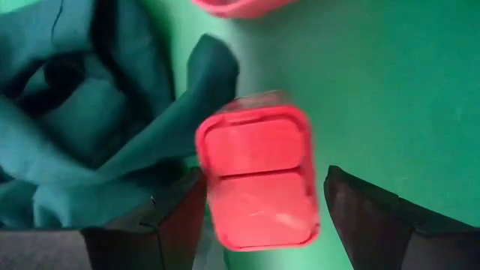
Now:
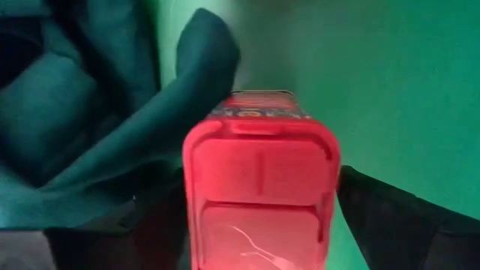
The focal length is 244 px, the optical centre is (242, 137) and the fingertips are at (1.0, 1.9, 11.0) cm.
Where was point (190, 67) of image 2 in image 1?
[197, 80]
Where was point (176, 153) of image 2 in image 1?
[188, 149]
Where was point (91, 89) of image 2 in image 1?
[123, 102]
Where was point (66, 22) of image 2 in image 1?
[102, 53]
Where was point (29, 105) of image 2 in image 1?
[79, 116]
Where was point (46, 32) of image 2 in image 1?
[87, 62]
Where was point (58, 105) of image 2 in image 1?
[99, 115]
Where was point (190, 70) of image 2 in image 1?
[198, 83]
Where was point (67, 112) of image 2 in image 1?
[106, 120]
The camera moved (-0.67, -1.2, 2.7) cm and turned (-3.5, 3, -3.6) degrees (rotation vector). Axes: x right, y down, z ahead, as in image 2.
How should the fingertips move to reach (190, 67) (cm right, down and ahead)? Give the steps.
Same point in image 1: (197, 80)
Lens distortion: small
With the camera's turn undone = (197, 80) rotated by (3.5, -3, 3.6) degrees = (187, 60)
Shift in y = 60 − 67 = -7 px, too small to triangulate
Depth ≈ 11.0 cm
Right of the camera = (x − centre x) × depth ÷ focal length = (190 − 242) × 11.0 ÷ 244 = -2.3 cm
Down from the camera = (y − centre y) × depth ÷ focal length = (67 − 137) × 11.0 ÷ 244 = -3.2 cm
Offset = (right, down, depth) − fingertips = (-2.3, -3.2, 11.0) − (1.0, 1.9, 11.0) = (-3.3, -5.1, 0.0) cm
Would the fingertips close on that exact spot? no
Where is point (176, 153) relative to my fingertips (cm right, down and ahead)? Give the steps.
Same point in image 1: (188, 149)
Lens distortion: small
With the camera's turn undone = (188, 149) rotated by (3.5, -3, 3.6) degrees = (174, 130)
Shift in y = 130 − 153 = -23 px
Pixels from centre = 130 − 137 = -7 px
Depth = (focal length × move down − pixels from centre × move ahead) ÷ shift = (244 × (-1.2) − (-7) × 2.7) ÷ (-23) = (-292.8 − (-18.9)) ÷ (-23) = -273.9 ÷ (-23) = 11.9 cm
Right of the camera = (x − centre x) × depth ÷ focal length = (176 − 242) × 11.9 ÷ 244 = -3.2 cm
Down from the camera = (y − centre y) × depth ÷ focal length = (153 − 137) × 11.9 ÷ 244 = 0.8 cm
Offset = (right, down, depth) − fingertips = (-3.2, 0.8, 11.9) − (1.0, 1.9, 11.0) = (-4.2, -1.1, 0.9) cm
Would the fingertips close on that exact spot? maybe
